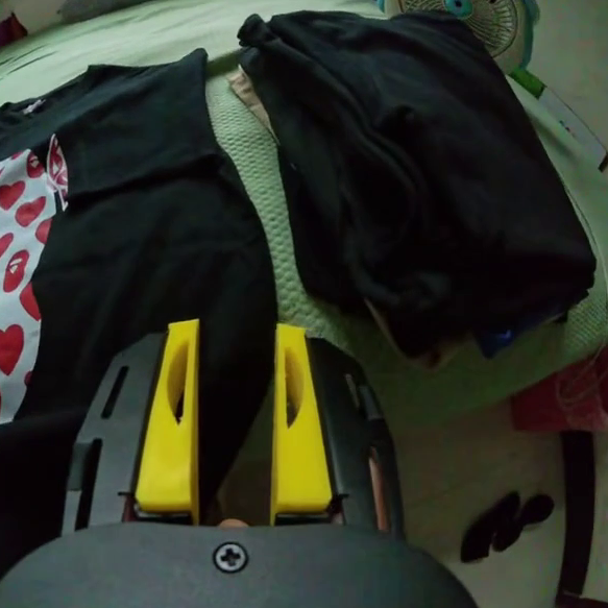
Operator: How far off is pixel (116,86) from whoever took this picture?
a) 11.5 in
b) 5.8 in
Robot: a) 11.5 in
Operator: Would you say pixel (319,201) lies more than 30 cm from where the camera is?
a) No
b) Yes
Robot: a) No
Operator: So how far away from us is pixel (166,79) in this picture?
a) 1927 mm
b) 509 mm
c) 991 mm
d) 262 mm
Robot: d) 262 mm
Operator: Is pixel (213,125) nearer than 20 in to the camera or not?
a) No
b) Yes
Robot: b) Yes
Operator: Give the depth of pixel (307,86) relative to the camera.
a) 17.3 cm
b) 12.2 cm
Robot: a) 17.3 cm
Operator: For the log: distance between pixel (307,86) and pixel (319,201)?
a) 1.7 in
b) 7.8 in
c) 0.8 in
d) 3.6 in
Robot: d) 3.6 in
